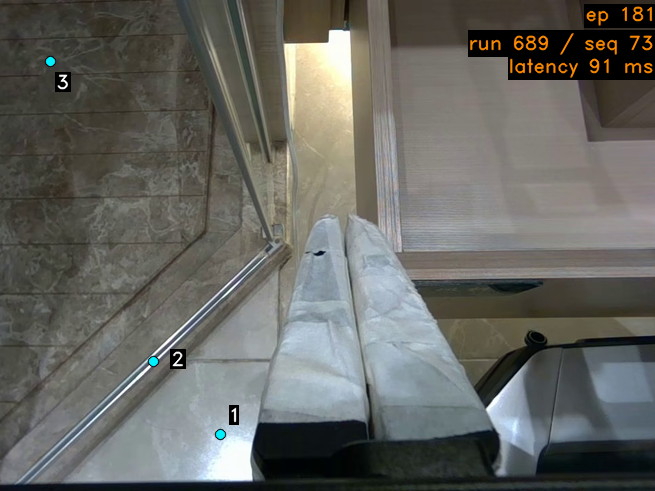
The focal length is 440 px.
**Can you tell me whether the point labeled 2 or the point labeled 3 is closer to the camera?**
Comparing the point labeled 2 and the point labeled 3, the smaller distance from the camera belongs to the point labeled 2.

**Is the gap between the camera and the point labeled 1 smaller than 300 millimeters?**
no

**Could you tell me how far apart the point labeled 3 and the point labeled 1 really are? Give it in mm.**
The distance of the point labeled 3 from the point labeled 1 is about 518 millimeters.

